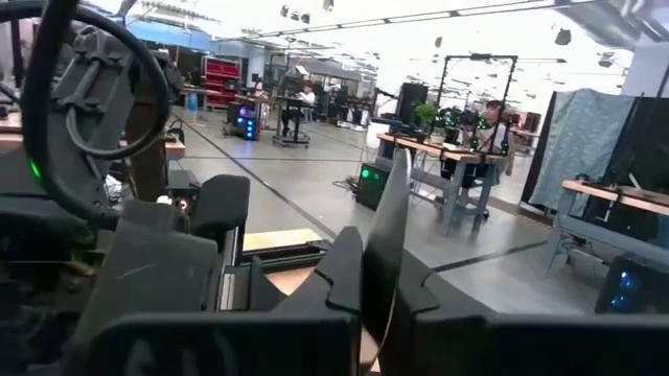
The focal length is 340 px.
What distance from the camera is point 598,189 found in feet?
8.149

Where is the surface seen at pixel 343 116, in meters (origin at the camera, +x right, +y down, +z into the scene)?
(0.195, -1.218, 5.996)

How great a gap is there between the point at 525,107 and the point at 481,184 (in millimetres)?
2269

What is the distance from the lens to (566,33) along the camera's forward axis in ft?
15.076

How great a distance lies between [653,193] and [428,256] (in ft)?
5.652

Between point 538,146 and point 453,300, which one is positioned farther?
point 538,146

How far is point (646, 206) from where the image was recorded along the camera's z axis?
2225 millimetres

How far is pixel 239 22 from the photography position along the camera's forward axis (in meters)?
5.405

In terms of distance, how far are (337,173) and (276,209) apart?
179.3cm

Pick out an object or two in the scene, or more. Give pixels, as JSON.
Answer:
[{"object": "thin olive-grey strip", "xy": [395, 198]}]

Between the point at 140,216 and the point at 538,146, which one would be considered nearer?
the point at 140,216

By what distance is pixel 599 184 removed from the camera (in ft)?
8.841

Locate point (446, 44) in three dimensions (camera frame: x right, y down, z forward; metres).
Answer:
(1.750, -2.159, 5.174)

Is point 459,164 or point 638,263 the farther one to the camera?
point 459,164

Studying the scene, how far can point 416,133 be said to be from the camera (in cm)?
386.1

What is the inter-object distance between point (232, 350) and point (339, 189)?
4.300 meters

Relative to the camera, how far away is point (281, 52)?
18.754 ft

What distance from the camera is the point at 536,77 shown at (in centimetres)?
487.6
